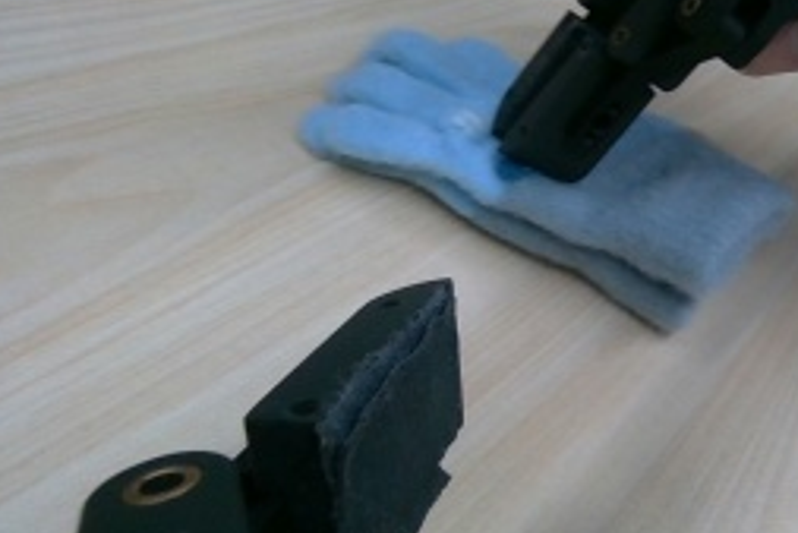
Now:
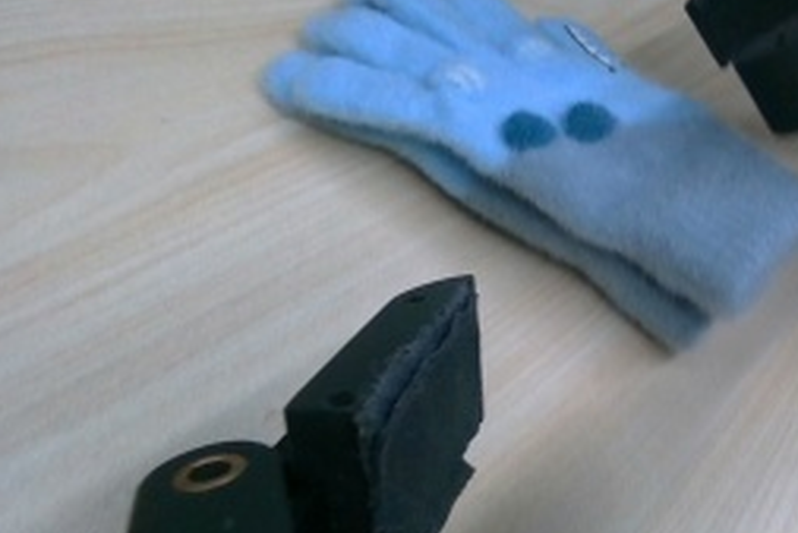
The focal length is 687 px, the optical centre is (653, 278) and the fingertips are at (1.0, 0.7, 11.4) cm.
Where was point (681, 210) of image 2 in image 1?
[654, 209]
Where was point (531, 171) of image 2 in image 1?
[524, 191]
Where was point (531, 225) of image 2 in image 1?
[530, 236]
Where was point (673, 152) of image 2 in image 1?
[648, 164]
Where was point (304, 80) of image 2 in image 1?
[332, 126]
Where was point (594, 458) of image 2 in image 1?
[602, 422]
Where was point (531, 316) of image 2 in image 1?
[539, 310]
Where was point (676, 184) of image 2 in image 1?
[650, 189]
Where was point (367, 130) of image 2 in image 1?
[388, 167]
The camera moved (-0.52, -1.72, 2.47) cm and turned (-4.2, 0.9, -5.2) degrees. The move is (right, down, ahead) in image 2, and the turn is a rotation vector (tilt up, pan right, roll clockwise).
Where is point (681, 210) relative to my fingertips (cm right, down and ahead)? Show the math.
In image 1: (654, 209)
Lens distortion: small
Without the rotation = (654, 209) rotated by (4.2, -0.9, 5.2) degrees = (652, 158)
Shift in y = 158 - 210 = -52 px
Pixels from centre = 158 - 278 = -120 px
Depth = (focal length * move down - pixels from centre * move ahead) / shift = (687 * (-1.72) - (-120) * 2.47) / (-52) = (-1181.64 - (-296.4)) / (-52) = -885.24 / (-52) = 17.0 cm
Right of the camera = (x - centre x) * depth / focal length = (681 - 653) * 17.0 / 687 = 0.7 cm
Down from the camera = (y - centre y) * depth / focal length = (210 - 278) * 17.0 / 687 = -1.7 cm
From the fingertips = (right, down, depth) - fingertips = (0.7, -1.7, 17.0) - (1.0, 0.7, 11.4) = (-0.3, -2.4, 5.6) cm
Between the fingers? no
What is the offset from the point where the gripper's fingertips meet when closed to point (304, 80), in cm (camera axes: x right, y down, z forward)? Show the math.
In image 1: (332, 126)
Lens distortion: small
Without the rotation = (332, 126) rotated by (4.2, -0.9, 5.2) degrees = (330, 41)
Shift in y = 41 - 80 = -39 px
Pixels from centre = 41 - 278 = -237 px
Depth = (focal length * move down - pixels from centre * move ahead) / shift = (687 * (-1.72) - (-237) * 2.47) / (-39) = (-1181.64 - (-585.39)) / (-39) = -596.25 / (-39) = 15.3 cm
Right of the camera = (x - centre x) * depth / focal length = (304 - 653) * 15.3 / 687 = -7.8 cm
Down from the camera = (y - centre y) * depth / focal length = (80 - 278) * 15.3 / 687 = -4.4 cm
From the fingertips = (right, down, depth) - fingertips = (-7.8, -4.4, 15.3) - (1.0, 0.7, 11.4) = (-8.8, -5.1, 3.9) cm
Between the fingers? no
